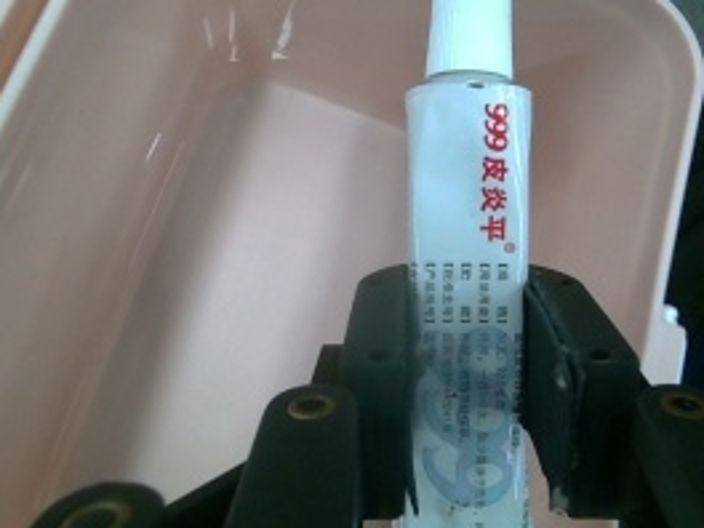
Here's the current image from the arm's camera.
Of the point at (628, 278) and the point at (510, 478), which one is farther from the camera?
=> The point at (628, 278)
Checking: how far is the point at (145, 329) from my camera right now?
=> ~9.4 inches
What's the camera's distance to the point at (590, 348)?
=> ~3.0 inches
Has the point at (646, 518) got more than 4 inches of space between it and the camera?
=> Nope
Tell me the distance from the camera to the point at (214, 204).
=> ~10.0 inches
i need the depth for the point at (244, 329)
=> ~9.7 inches
